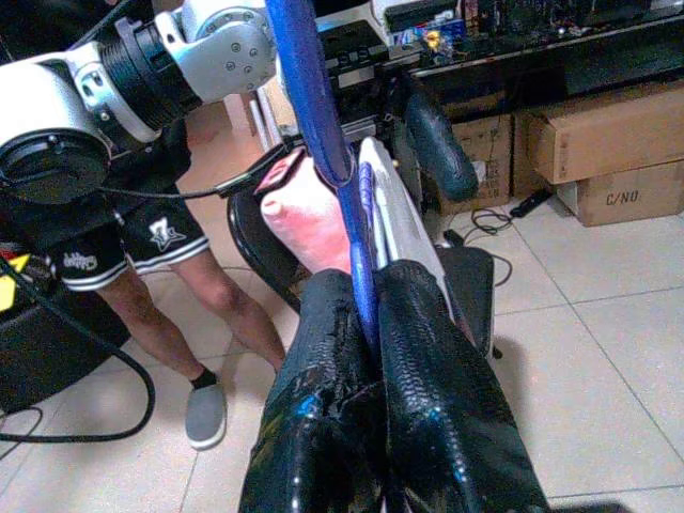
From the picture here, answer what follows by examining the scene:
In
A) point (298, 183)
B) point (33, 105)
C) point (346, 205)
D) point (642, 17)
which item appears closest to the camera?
point (346, 205)

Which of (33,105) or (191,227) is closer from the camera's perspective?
(33,105)

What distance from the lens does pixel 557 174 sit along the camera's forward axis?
4.452 feet

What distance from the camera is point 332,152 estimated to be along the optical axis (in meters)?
0.073

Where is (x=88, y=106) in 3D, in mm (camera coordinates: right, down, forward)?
(-157, -89, 265)

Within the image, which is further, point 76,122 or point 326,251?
point 326,251

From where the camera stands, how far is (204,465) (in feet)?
3.457

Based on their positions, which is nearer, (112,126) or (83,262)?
(112,126)

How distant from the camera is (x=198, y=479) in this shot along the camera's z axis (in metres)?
1.030

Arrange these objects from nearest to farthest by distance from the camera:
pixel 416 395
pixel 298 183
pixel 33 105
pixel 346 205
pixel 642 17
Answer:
1. pixel 416 395
2. pixel 346 205
3. pixel 33 105
4. pixel 298 183
5. pixel 642 17

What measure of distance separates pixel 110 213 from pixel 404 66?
0.797 metres

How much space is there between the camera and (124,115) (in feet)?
0.890

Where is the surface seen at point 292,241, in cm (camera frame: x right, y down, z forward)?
(-9.0, -1.8, 77.4)

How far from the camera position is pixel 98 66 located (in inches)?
10.21

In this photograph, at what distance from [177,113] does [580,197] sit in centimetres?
146.8

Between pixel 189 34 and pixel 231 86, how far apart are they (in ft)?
0.121

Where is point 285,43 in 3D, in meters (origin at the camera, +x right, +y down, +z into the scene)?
(-0.008, -0.031, 0.063)

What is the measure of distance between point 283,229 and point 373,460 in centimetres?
70.9

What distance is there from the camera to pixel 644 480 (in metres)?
0.860

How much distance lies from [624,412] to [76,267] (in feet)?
3.967

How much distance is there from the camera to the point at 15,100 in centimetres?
24.4

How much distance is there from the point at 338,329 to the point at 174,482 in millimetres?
1174

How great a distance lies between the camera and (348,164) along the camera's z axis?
0.076 metres
